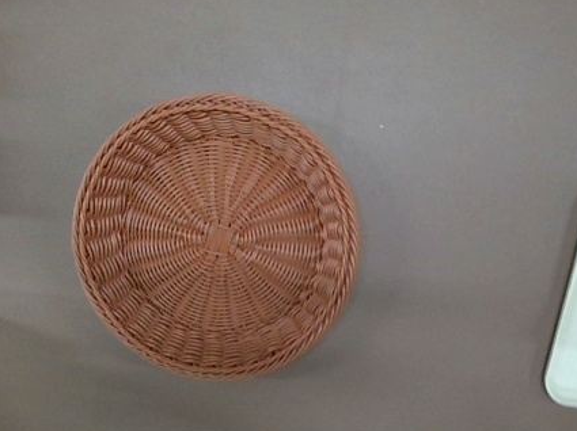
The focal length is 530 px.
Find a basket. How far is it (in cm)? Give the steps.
Position in the image: (215, 232)
Edge pixels: (73, 235), (359, 235)
Size in the image = 359 - 73 = 286 px
Physical size ~ 29.2 cm
Distance = focal length * physical size / size in the image = 530 * 29.2 / 286 = 54.1 cm
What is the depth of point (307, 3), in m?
0.539
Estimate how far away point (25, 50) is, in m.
0.548
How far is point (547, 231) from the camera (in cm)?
58.9
